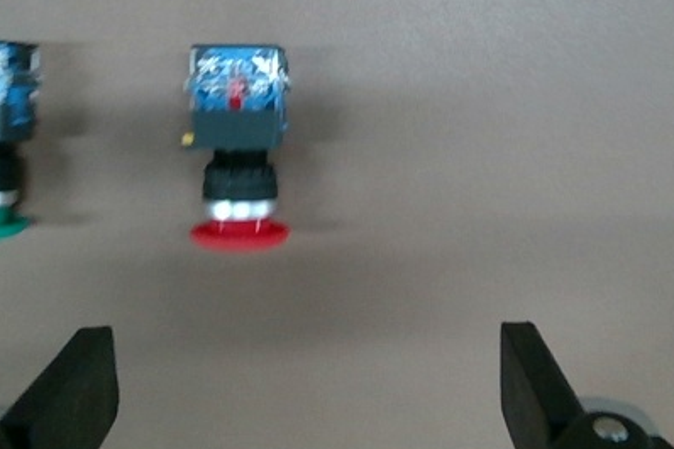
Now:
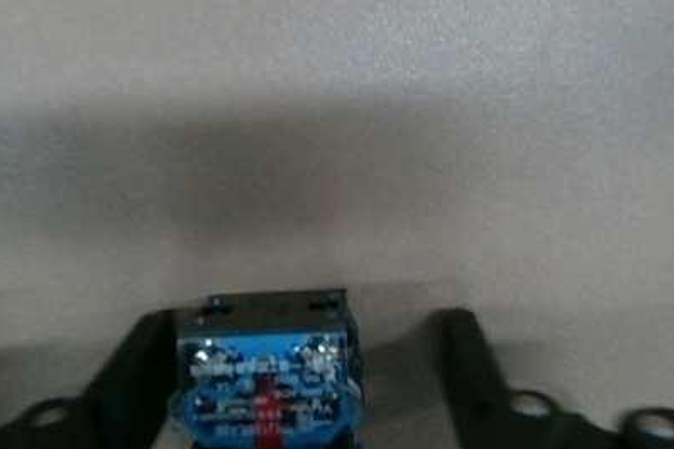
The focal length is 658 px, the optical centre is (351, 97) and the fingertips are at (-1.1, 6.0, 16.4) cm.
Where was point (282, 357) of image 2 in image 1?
[245, 60]
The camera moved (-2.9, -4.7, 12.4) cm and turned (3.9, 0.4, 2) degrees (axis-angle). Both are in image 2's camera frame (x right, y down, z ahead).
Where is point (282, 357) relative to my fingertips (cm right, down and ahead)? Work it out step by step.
Same point in image 1: (245, 60)
Lens distortion: small
Without the rotation = (245, 60) rotated by (-3.9, -0.4, -2) degrees = (240, 109)
Shift in y = 109 − 357 = -248 px
Pixels from centre = 109 − 97 = 12 px
Depth = (focal length × move down − pixels from centre × move ahead) / shift = (658 × (-4.7) − 12 × 12.4) / (-248) = (-3092.6 − 148.8) / (-248) = -3241.4 / (-248) = 13.1 cm
Right of the camera = (x − centre x) × depth / focal length = (282 − 351) × 13.1 / 658 = -1.4 cm
Down from the camera = (y − centre y) × depth / focal length = (357 − 97) × 13.1 / 658 = 5.2 cm
From the fingertips = (right, down, depth) − fingertips = (-1.4, 5.2, 13.1) − (-1.1, 6.0, 16.4) = (-0.3, -0.8, -3.3) cm
Between the fingers? maybe
